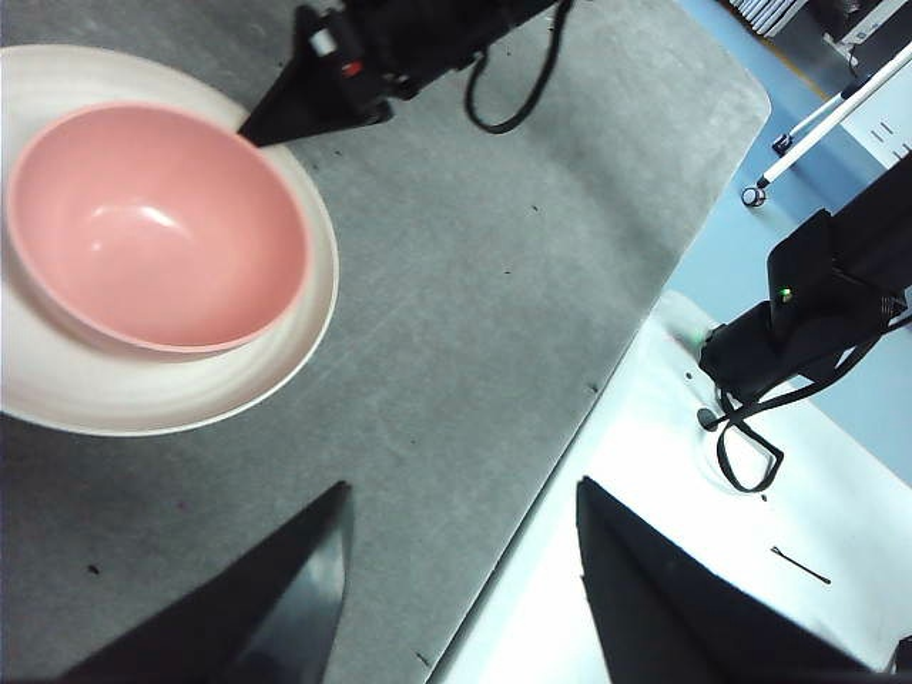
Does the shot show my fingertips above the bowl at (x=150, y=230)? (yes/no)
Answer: No.
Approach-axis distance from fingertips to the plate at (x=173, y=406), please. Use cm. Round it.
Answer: Roughly 16 centimeters.
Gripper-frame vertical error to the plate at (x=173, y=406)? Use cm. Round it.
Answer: Down 6 centimeters.
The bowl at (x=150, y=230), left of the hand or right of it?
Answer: Left.
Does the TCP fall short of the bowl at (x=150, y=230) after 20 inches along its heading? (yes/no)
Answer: No.
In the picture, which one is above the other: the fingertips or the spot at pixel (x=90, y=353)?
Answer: The spot at pixel (x=90, y=353).
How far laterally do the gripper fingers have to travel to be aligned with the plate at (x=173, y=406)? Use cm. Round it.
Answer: Left 14 centimeters.
